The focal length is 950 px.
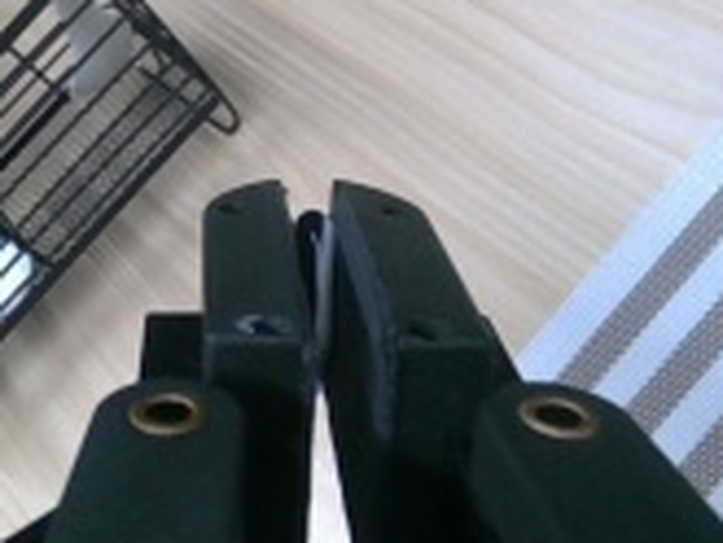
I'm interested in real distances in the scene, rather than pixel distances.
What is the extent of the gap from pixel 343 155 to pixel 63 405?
16.2 centimetres

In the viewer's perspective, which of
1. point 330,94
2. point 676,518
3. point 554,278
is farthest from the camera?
point 330,94

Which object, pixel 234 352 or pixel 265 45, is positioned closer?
pixel 234 352

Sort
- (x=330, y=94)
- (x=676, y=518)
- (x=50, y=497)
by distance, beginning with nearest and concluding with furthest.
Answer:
(x=676, y=518) < (x=50, y=497) < (x=330, y=94)

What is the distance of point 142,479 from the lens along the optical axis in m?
0.064

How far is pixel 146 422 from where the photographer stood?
7.0cm

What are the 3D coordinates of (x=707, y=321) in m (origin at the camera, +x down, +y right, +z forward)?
(0.015, 0.108, 0.326)

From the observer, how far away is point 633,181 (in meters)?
0.353

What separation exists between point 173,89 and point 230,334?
1.239ft

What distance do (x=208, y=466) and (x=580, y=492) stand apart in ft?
0.081

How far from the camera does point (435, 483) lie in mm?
82

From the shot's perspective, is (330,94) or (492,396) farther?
(330,94)

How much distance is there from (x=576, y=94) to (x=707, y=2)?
0.057 m

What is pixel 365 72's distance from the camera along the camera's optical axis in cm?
41.5

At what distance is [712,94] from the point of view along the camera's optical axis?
0.355 m

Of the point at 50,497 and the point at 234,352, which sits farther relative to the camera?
the point at 50,497

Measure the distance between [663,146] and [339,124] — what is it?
0.423ft

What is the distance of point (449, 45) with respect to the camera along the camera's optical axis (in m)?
0.404

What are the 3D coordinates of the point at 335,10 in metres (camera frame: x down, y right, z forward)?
(-0.120, -0.013, 0.435)

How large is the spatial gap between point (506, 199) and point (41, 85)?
270mm

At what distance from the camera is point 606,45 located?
377 millimetres

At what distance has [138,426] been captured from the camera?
0.227 feet

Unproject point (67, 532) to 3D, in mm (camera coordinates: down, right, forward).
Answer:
(16, -18, 58)
